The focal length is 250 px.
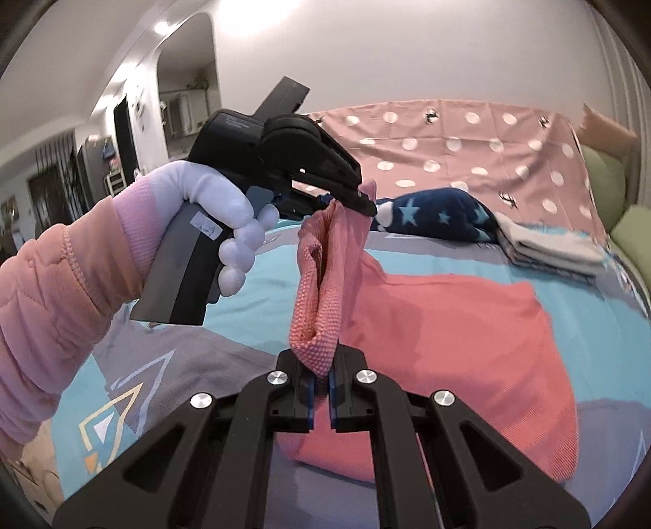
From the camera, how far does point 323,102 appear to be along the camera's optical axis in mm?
1204

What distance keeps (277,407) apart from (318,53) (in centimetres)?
162.8

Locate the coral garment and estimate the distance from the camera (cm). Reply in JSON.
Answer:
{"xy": [448, 326], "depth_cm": 25.0}

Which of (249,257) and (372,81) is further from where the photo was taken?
(372,81)

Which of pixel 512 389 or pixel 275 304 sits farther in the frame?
pixel 275 304

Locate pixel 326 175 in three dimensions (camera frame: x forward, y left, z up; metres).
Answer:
(0.160, -0.003, 0.060)

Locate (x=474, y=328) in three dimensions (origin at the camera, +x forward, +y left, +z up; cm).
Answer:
(23.8, -17.2, -7.2)

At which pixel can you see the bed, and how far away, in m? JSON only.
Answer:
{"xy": [247, 312], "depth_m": 0.329}

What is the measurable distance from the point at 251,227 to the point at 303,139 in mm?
62

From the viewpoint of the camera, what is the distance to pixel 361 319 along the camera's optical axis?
273 mm

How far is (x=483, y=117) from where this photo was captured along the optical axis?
81.5 cm

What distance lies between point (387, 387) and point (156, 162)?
3.274 meters

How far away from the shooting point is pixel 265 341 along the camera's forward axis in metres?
0.276

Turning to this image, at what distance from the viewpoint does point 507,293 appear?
0.271 m

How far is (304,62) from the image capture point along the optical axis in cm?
113.8

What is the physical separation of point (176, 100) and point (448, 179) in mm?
3773

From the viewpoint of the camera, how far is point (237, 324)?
0.309m

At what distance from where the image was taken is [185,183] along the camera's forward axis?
12.6 cm
